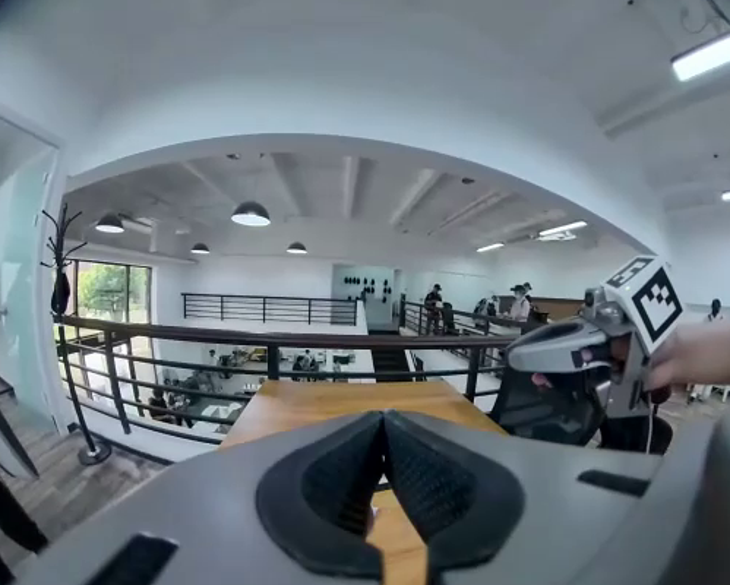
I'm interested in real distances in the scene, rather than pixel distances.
Q: I'm wondering how far pixel x=457, y=171 is from pixel x=426, y=249.
A: 19 feet
Q: How much distance separates the camera from pixel x=457, y=171?
A: 5 feet
Q: Would you say pixel x=426, y=249 or pixel x=350, y=344 is farther from the camera?
A: Pixel x=426, y=249
